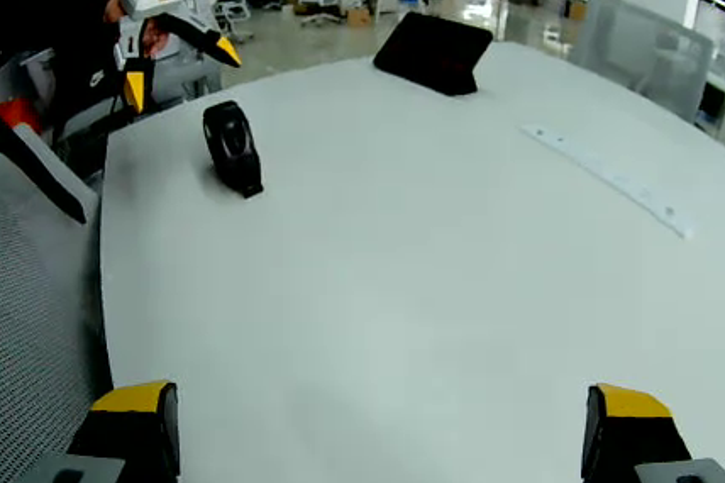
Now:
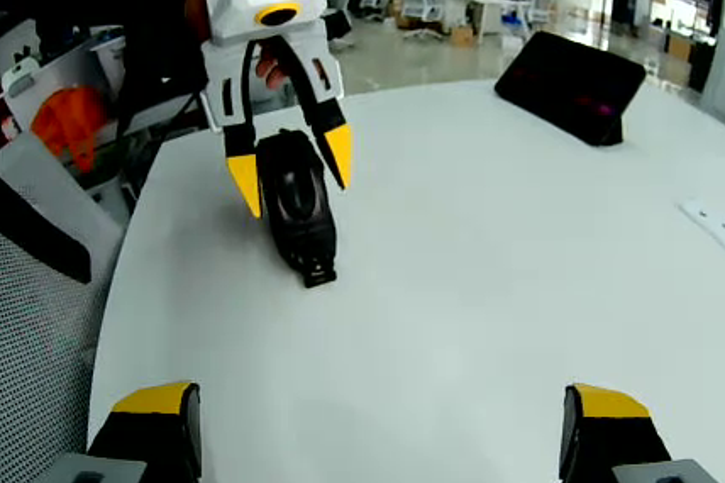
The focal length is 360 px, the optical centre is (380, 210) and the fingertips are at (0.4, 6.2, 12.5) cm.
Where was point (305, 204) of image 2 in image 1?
[240, 143]
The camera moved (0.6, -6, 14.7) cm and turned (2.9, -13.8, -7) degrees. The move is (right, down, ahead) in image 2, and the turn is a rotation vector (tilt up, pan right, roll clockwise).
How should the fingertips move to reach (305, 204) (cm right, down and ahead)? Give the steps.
Same point in image 1: (240, 143)
Lens distortion: too large to triangulate
Depth by eye ≈ 24.2 cm
Right of the camera = (x − centre x) × depth / focal length = (305 − 380) × 24.2 / 360 = -5.0 cm
Down from the camera = (y − centre y) × depth / focal length = (204 − 210) × 24.2 / 360 = -0.4 cm
Offset = (right, down, depth) − fingertips = (-5.0, -0.4, 24.2) − (0.4, 6.2, 12.5) = (-5.4, -6.6, 11.7) cm
Between the fingers? no
